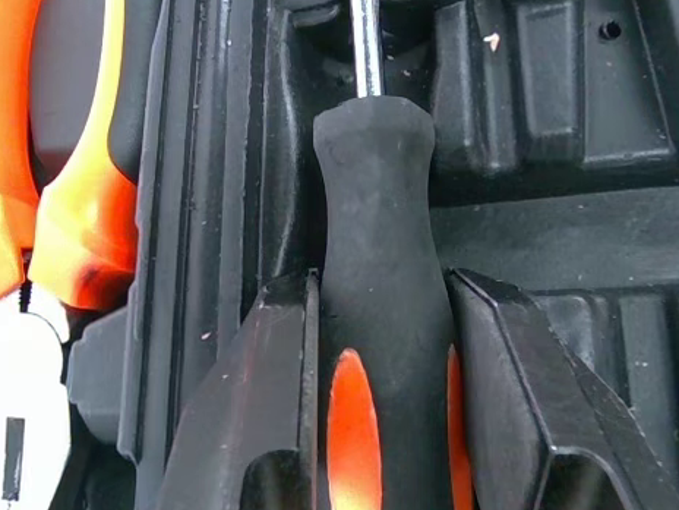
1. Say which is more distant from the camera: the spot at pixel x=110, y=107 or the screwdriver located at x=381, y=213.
spot at pixel x=110, y=107
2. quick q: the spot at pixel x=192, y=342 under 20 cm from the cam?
Yes
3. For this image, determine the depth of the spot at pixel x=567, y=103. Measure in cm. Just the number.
9.8
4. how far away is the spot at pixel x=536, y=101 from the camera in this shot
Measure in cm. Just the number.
9.9
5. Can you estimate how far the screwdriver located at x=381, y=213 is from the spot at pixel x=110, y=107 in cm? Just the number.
6.3
